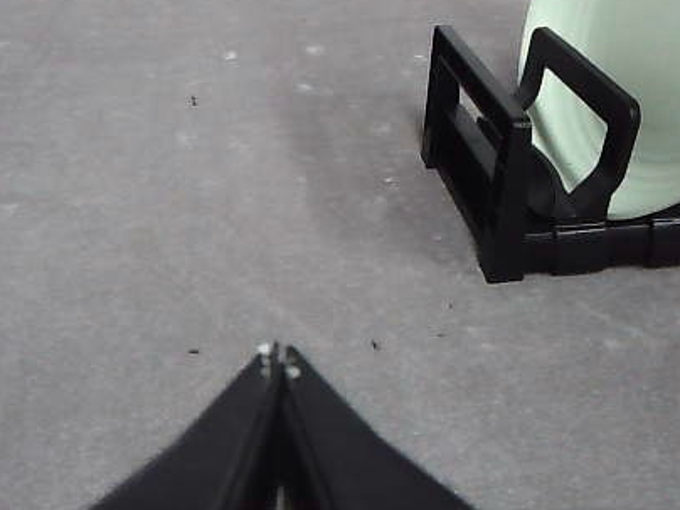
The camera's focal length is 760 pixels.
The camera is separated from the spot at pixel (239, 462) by 9.1 centimetres.
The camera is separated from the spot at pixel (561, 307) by 33.3 centimetres.
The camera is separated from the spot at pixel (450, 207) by 39.6 centimetres.
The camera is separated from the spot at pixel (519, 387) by 29.4 centimetres.
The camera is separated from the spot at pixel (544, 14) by 42.4 centimetres.
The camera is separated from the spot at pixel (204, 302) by 32.9 centimetres.
